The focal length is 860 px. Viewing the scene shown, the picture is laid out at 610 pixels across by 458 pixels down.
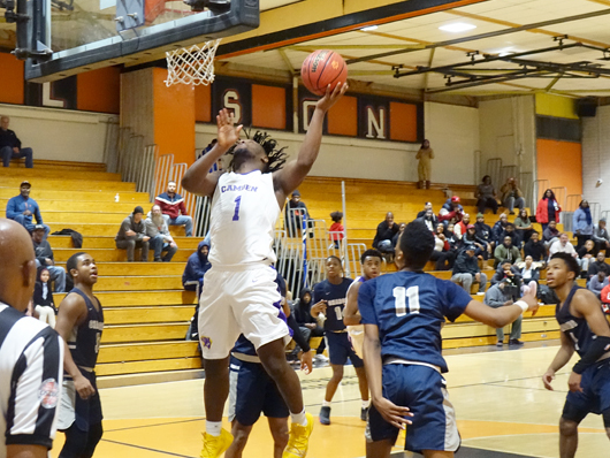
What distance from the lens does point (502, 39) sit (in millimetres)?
19766

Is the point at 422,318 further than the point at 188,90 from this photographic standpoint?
No

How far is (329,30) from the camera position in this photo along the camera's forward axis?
1598cm

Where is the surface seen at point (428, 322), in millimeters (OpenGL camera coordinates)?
(609, -462, -4257)

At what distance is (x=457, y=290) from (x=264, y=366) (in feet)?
4.36

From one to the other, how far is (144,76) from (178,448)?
12933mm

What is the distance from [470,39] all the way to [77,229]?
959 cm

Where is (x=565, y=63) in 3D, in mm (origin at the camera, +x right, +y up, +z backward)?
(6795, 4305, -22603)

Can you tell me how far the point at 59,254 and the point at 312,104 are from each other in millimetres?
10330

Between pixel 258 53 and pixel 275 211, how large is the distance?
52.6ft

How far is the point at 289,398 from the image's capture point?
16.5 feet

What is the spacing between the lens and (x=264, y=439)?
8337 mm

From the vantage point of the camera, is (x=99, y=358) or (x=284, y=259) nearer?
(x=99, y=358)

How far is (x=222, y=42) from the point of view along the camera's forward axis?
58.4 feet

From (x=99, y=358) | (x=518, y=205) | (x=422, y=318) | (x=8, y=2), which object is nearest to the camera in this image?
(x=422, y=318)

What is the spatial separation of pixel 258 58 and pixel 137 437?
14.1 metres

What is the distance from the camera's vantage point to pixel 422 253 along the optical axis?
4.34 metres

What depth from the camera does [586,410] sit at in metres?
5.80

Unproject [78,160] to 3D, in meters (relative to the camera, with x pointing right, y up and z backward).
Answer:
(-5.07, 1.53, -19.37)

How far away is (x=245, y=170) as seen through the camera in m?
5.15

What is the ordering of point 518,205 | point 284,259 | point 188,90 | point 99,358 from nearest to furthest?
point 99,358, point 284,259, point 188,90, point 518,205

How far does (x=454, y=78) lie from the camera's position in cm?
2481

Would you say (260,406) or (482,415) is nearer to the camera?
(260,406)
